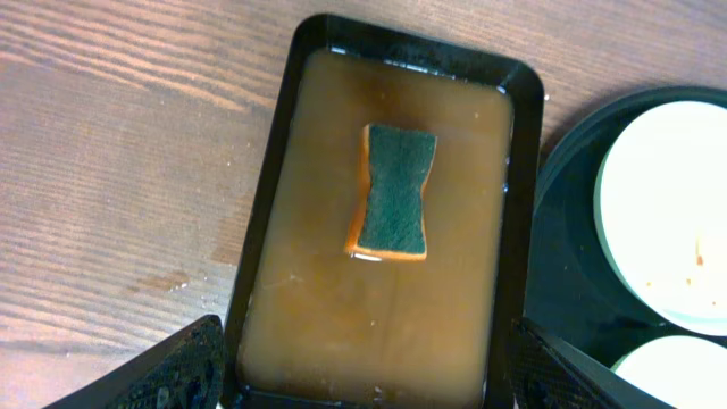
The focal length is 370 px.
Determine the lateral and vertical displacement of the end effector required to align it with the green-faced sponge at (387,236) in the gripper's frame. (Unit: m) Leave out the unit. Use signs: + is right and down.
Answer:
[0.014, 0.055]
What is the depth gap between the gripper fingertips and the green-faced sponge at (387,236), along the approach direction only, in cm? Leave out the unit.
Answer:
14.2
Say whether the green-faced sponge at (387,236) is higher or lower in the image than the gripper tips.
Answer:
higher
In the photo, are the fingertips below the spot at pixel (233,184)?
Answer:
yes
